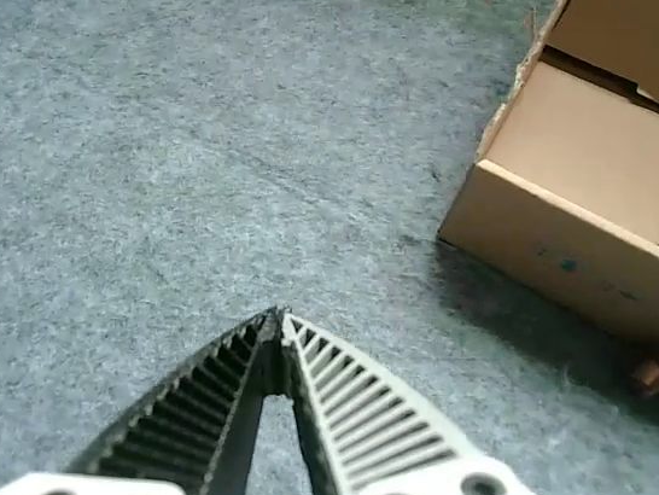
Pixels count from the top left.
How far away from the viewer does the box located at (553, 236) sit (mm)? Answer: It's roughly 190mm from the lens.
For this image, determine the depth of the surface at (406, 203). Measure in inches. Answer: It's 9.3in away.
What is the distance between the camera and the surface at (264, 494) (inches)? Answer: 6.9in or so.
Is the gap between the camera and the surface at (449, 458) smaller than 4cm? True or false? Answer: False.
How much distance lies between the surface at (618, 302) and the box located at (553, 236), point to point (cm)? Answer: About 3.6cm apart.
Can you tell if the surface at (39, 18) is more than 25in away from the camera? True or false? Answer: False.
